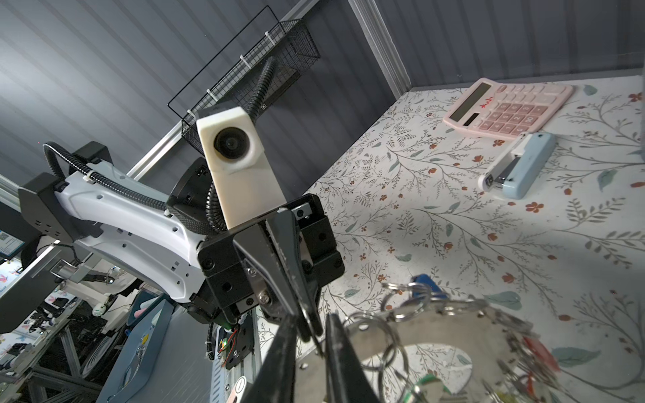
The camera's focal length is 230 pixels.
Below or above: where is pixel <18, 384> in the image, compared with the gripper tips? Below.
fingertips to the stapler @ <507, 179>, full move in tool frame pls 27.1 cm right; 3.2 cm down; 21.9 cm forward.
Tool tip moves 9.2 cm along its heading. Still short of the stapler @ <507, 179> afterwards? Yes.
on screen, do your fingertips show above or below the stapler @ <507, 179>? Below.
